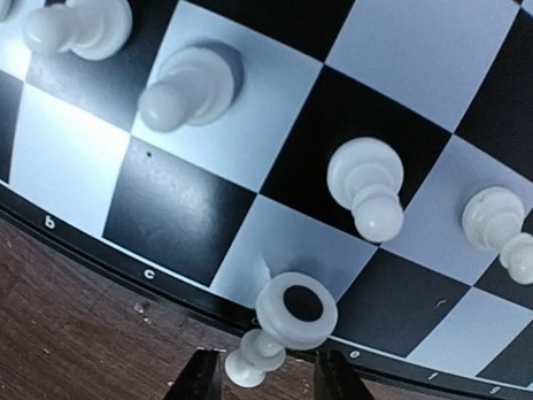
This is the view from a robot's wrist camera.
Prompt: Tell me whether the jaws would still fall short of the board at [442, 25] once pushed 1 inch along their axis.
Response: No.

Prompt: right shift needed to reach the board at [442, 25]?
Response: Yes.

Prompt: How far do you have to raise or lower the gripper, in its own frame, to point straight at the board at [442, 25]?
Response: Up: 8.4 cm.

